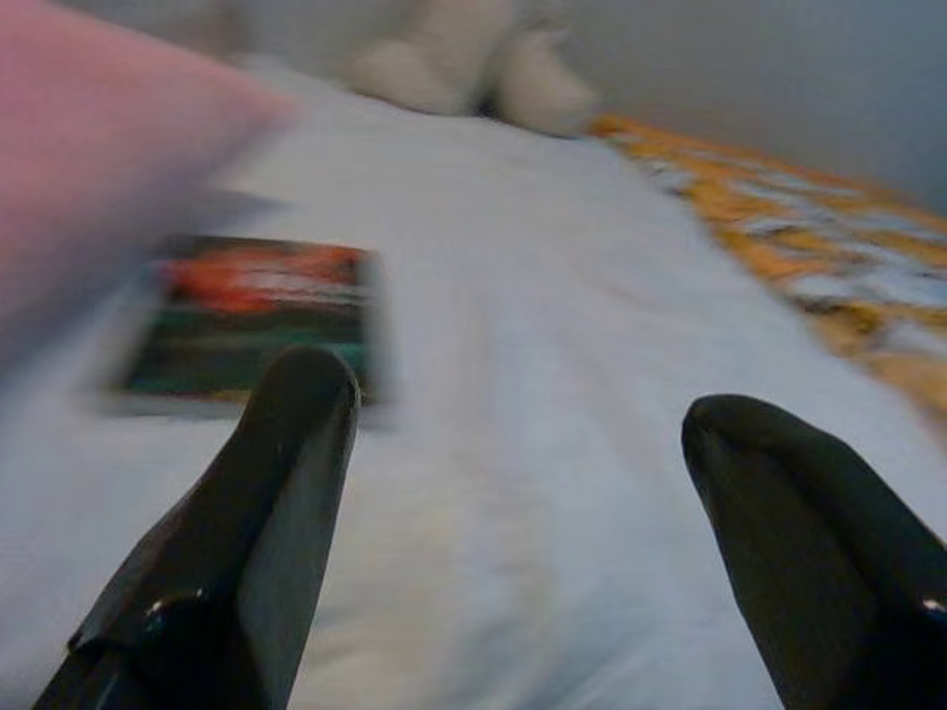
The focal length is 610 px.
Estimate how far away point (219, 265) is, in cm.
40.7
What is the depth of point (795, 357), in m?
0.504
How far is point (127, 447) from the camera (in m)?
0.273
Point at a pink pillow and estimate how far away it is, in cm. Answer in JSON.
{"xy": [120, 119], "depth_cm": 32.9}
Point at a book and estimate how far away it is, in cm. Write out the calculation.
Location: (238, 299)
Opposite edges: (146, 322), (374, 332)
Apparent size = √((374 − 146)² + (332 − 322)²) = 228 px
True size ≈ 12.7 cm
Distance = focal length × true size ÷ apparent size = 610 × 12.7 ÷ 228 = 34.0 cm
